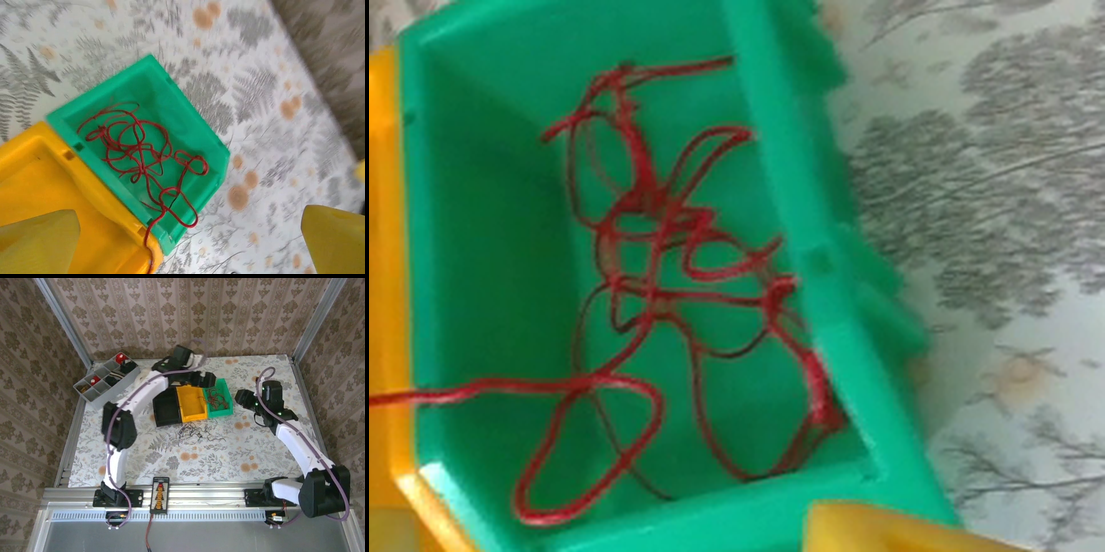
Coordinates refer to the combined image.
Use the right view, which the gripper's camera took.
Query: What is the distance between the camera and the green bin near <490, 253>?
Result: Looks like 11.9 in.
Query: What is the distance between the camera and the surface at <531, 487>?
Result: Looks like 11.1 in.
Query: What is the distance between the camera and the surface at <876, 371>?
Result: Looks like 8.8 in.
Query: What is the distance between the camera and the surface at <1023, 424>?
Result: Looks like 10.6 in.
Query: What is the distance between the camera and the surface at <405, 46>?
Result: Looks like 11.7 in.
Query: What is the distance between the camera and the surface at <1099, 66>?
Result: Looks like 11.2 in.
